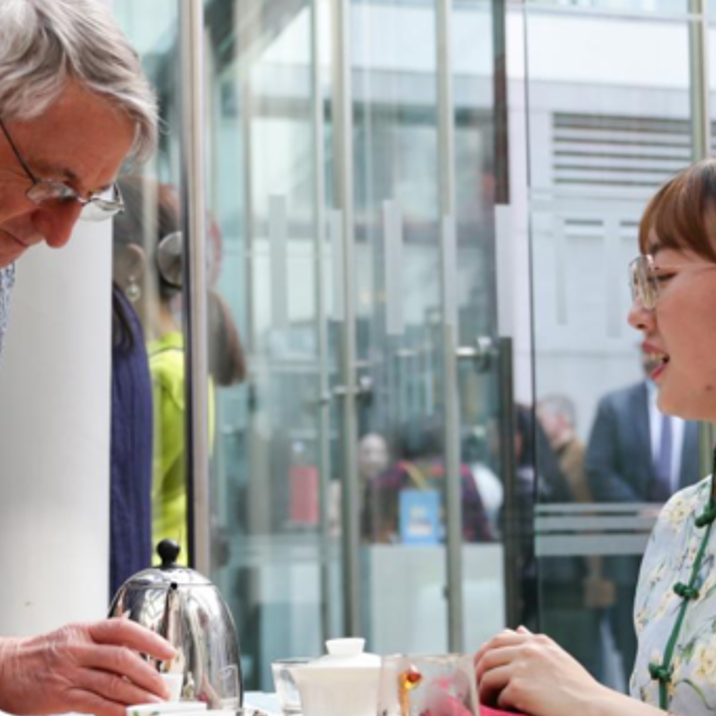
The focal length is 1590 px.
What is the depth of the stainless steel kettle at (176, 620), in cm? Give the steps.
Edges: (140, 570), (241, 706)
Real size ≈ 19.1 cm
Size in pixels = √((241 − 140)² + (706 − 570)²) = 169 px
Distance = focal length × real size ÷ size in pixels = 1590 × 19.1 ÷ 169 = 179.7 cm
